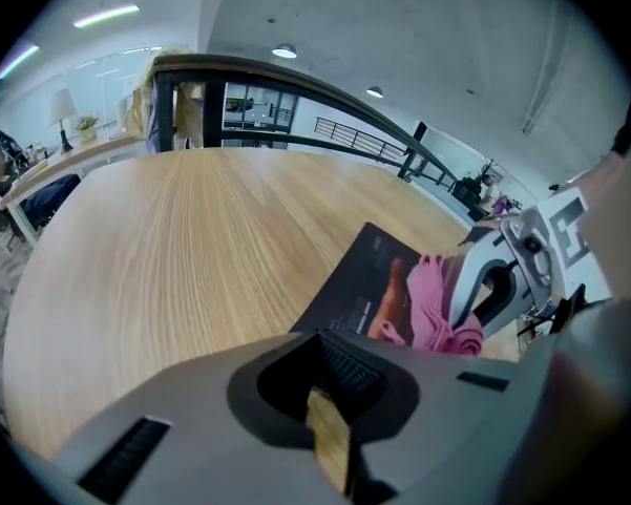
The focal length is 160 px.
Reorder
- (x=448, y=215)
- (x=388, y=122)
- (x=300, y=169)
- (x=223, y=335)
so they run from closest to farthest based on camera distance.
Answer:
1. (x=223, y=335)
2. (x=300, y=169)
3. (x=448, y=215)
4. (x=388, y=122)

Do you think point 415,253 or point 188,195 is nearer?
point 188,195

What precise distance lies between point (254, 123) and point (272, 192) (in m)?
6.37

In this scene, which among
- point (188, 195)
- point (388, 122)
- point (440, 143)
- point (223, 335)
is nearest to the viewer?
point (223, 335)

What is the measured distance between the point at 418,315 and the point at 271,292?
0.475 ft

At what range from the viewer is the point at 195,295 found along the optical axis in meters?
0.10

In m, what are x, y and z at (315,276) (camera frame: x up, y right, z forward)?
(-0.023, 0.000, 0.152)

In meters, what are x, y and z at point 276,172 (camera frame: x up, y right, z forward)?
(0.165, -0.080, 0.300)

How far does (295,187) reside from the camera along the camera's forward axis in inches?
10.78

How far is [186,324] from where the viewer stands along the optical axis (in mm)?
87

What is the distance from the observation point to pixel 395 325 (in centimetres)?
13.5

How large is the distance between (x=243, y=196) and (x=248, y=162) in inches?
6.37

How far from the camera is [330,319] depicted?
0.12 metres

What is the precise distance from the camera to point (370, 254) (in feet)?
0.65

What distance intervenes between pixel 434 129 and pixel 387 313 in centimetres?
643.8

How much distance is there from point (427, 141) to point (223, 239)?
636.2cm

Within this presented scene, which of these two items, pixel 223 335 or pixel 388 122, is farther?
pixel 388 122

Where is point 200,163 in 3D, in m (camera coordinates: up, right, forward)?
(0.182, -0.233, 0.252)

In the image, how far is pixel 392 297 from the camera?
0.16 meters

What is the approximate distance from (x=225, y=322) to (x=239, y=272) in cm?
4.5

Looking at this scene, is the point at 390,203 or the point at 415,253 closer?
the point at 415,253

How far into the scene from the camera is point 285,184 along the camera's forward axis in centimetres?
27.0

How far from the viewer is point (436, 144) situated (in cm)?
369.1
